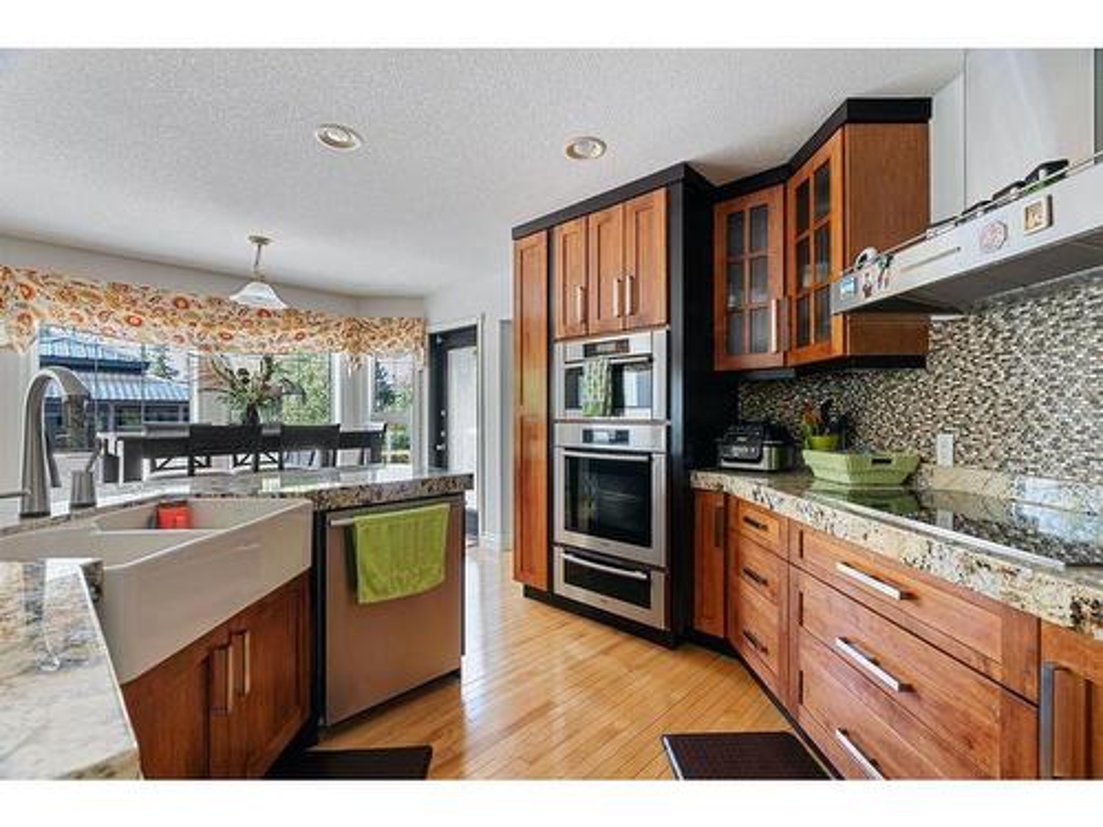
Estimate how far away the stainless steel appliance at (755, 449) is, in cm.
244.7
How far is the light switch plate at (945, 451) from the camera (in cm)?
192.1
